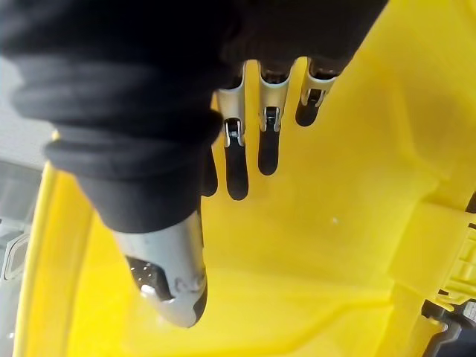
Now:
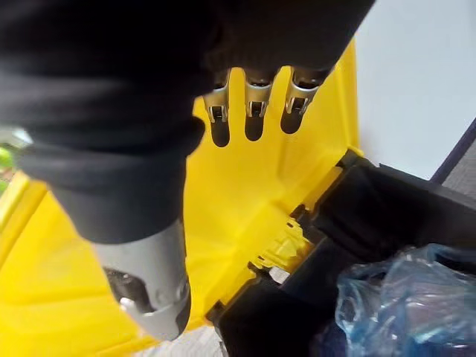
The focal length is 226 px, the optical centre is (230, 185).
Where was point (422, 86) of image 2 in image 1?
out of view
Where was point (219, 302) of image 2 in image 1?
out of view
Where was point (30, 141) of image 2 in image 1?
on the gripper
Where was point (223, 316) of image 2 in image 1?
out of view
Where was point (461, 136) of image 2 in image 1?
out of view
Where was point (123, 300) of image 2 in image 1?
on the gripper
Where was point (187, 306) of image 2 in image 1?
on the gripper
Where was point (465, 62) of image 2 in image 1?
out of view
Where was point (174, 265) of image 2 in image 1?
on the gripper
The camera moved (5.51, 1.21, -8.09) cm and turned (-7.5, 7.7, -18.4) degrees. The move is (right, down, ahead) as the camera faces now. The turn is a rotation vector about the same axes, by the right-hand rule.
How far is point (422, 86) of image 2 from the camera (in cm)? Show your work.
Match in image 1: out of view, so can't triangulate
Depth by eye: about 38.8 cm
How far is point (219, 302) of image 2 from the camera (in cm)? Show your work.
Match in image 1: out of view, so can't triangulate
Depth by eye: about 34.7 cm
